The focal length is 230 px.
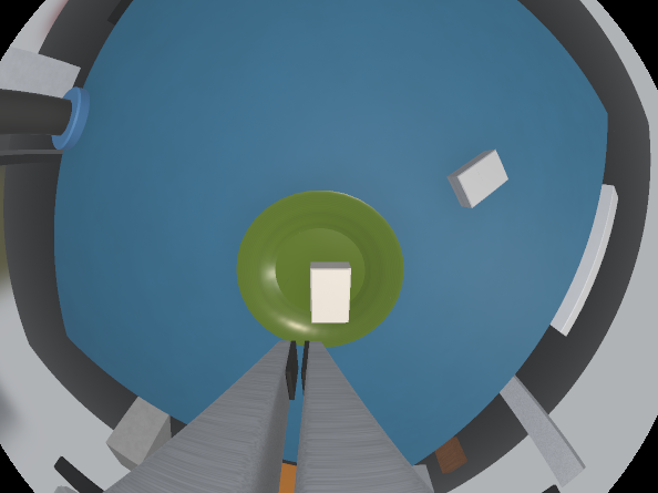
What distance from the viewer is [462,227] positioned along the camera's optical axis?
7.74 inches

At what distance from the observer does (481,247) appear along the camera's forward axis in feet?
0.66

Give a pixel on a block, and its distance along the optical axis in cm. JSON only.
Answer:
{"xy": [330, 291], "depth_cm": 18.0}

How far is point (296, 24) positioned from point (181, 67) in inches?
4.71

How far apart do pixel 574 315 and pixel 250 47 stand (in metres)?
1.53

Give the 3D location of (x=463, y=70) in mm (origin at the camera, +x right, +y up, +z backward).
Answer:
(136, 176, -158)

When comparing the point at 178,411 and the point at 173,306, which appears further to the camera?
the point at 178,411

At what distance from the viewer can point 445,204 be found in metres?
0.19

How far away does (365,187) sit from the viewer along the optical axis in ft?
0.61

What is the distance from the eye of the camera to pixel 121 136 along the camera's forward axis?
0.16 metres

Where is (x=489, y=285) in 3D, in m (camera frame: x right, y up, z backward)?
(0.177, -0.041, -0.213)

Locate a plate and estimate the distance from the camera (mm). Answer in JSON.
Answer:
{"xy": [318, 239], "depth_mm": 192}

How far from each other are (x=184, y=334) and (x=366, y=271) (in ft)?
0.70

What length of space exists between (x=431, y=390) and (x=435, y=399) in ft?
0.09

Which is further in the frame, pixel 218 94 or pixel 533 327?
pixel 533 327

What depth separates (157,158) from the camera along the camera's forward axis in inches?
6.76

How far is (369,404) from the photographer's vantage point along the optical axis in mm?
249

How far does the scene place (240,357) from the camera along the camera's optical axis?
22.5 cm

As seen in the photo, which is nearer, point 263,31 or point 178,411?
point 263,31
